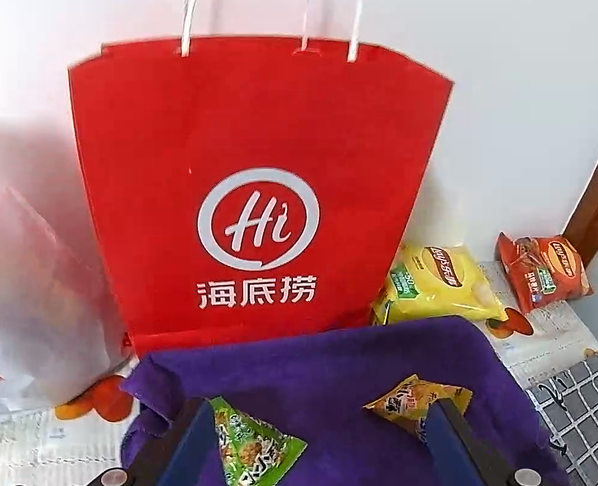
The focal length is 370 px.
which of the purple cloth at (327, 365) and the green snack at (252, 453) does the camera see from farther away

purple cloth

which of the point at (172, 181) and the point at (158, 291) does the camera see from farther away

point at (158, 291)

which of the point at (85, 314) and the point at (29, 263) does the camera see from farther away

point at (85, 314)

